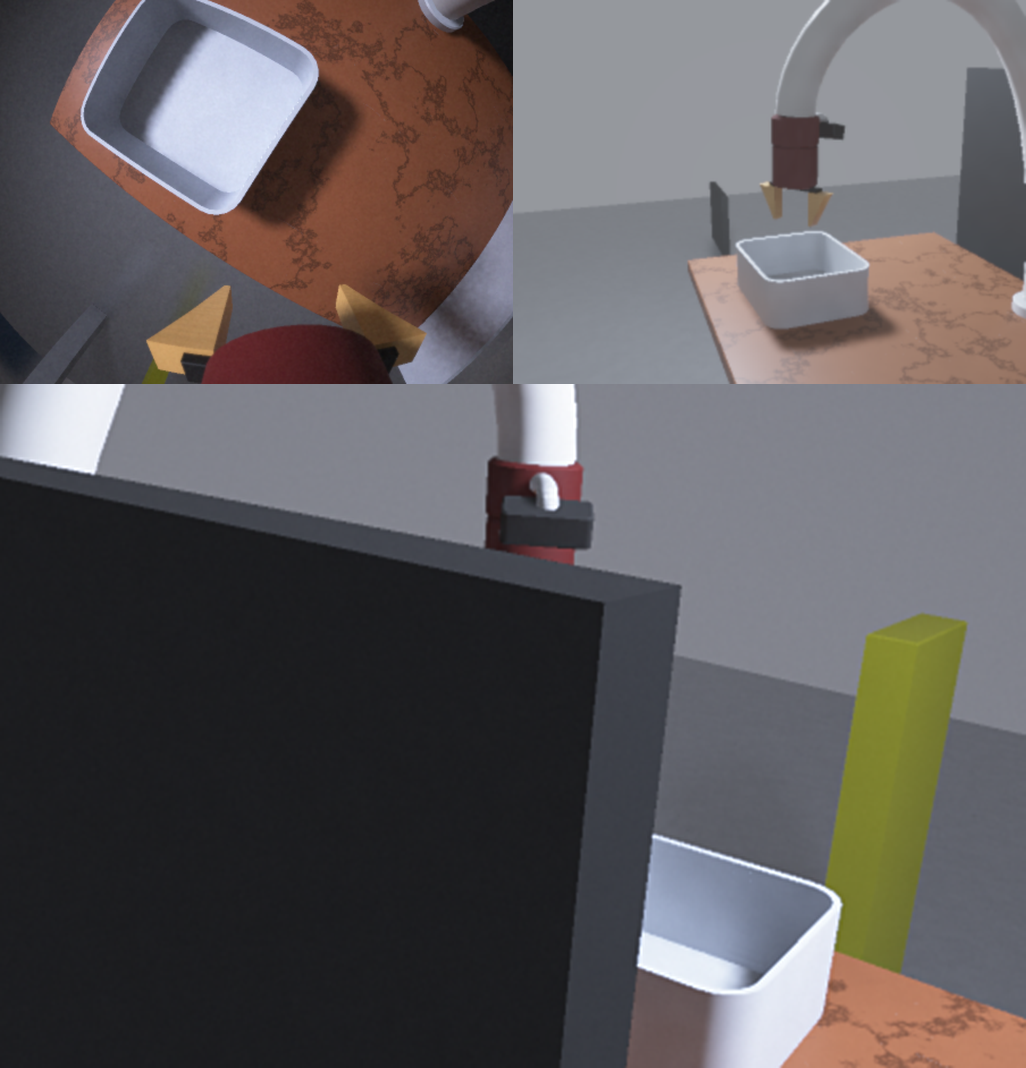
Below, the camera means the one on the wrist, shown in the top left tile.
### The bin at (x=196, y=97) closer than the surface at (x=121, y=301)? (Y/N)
Y

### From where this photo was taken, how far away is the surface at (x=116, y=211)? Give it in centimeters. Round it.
I'd say 137 centimeters.

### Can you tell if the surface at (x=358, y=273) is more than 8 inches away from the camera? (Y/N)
Y

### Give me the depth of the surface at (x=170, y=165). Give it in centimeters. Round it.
29 centimeters.

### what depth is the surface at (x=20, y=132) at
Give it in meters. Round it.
About 1.29 meters from the camera.

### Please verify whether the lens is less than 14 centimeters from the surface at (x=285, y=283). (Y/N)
N

